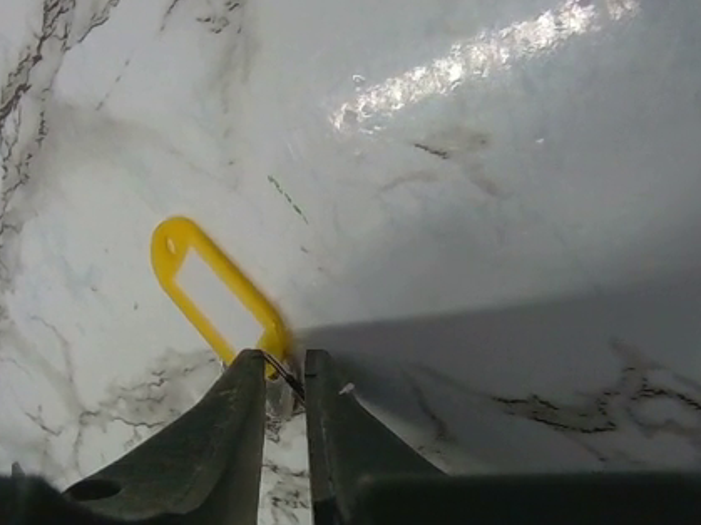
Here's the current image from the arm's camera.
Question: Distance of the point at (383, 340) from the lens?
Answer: 0.138 m.

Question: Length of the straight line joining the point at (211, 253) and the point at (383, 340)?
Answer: 0.050 m.

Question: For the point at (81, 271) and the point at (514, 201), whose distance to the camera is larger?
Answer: The point at (81, 271).

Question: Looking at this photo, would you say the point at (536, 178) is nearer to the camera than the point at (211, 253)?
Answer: Yes.

